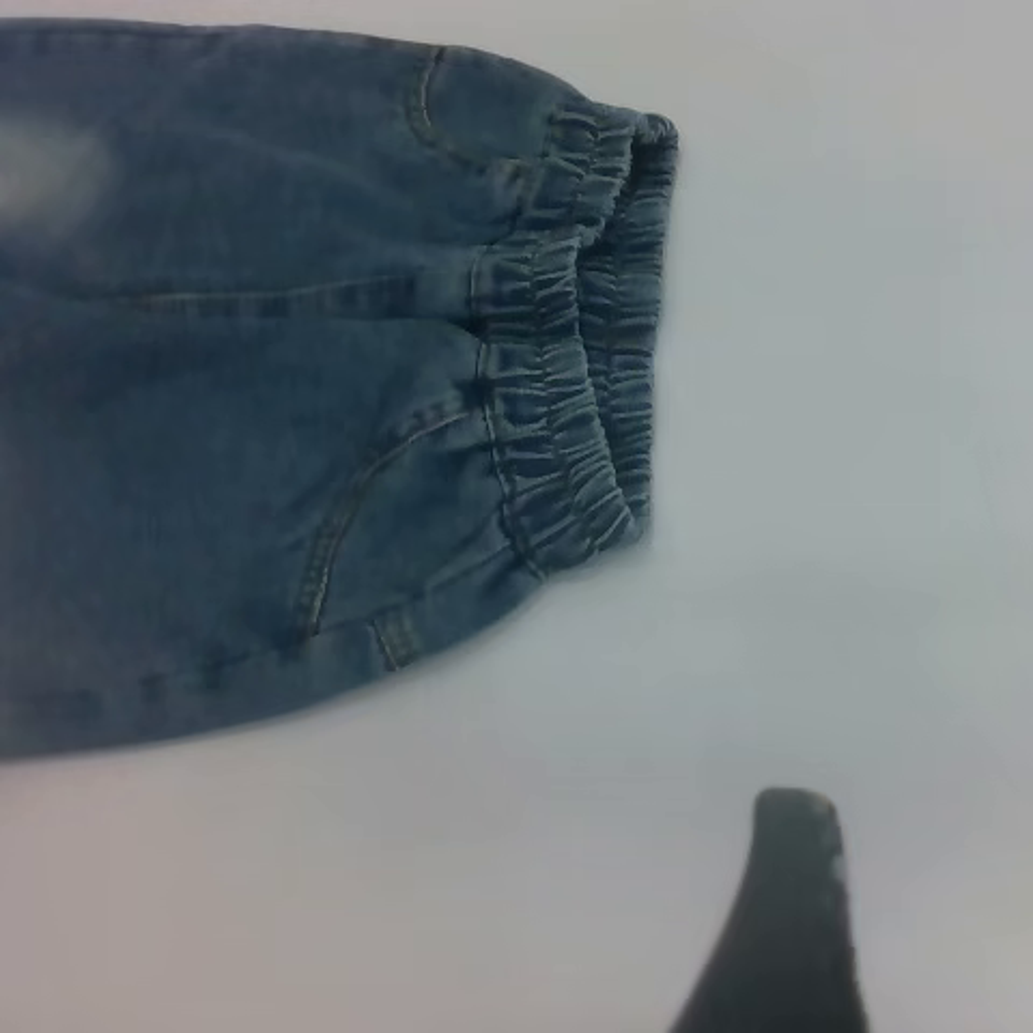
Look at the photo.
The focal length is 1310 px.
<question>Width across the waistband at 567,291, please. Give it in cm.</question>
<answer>7.1cm</answer>
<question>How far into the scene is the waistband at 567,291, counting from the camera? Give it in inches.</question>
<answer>21.4in</answer>
